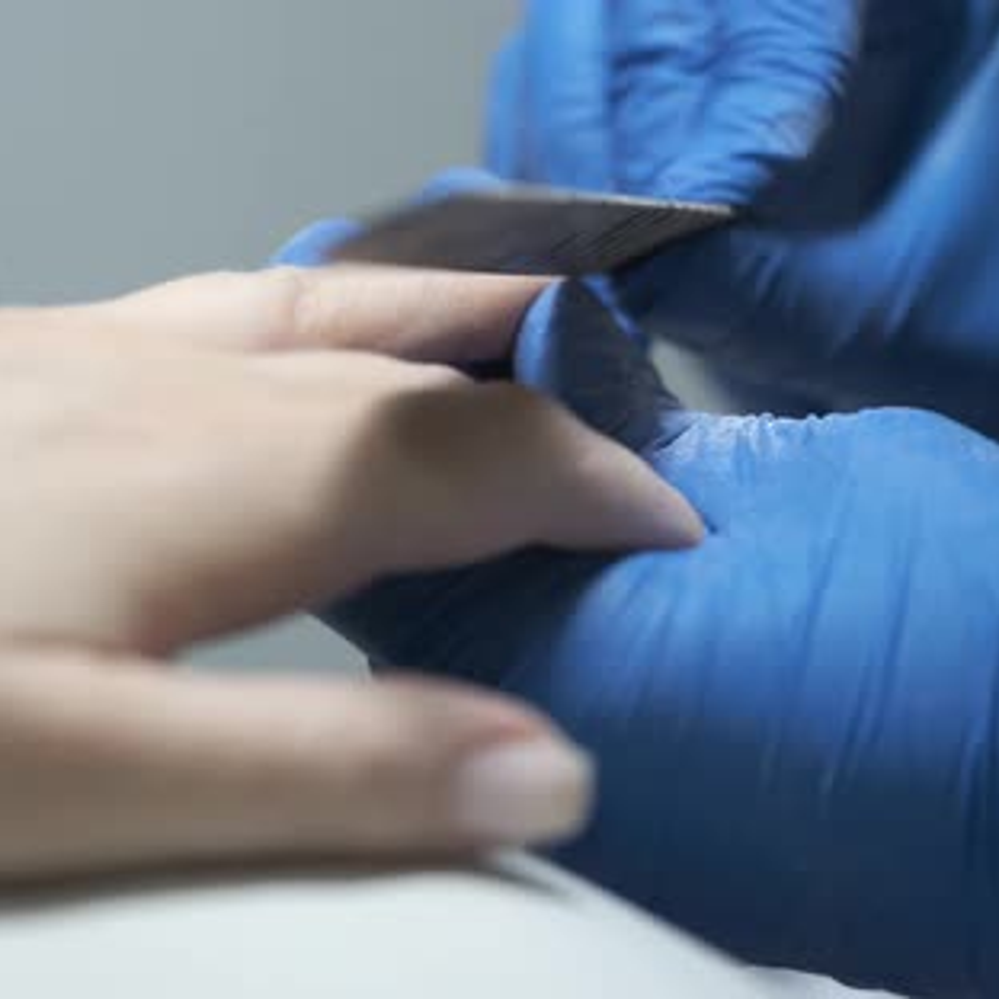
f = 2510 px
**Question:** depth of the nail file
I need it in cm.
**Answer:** 34.5 cm

